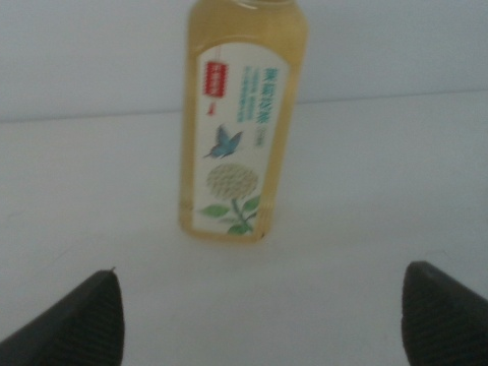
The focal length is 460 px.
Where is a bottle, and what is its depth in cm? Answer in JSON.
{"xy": [248, 34], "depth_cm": 20.9}
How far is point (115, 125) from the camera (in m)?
0.38
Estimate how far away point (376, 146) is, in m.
0.40
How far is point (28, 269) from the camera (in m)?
0.26
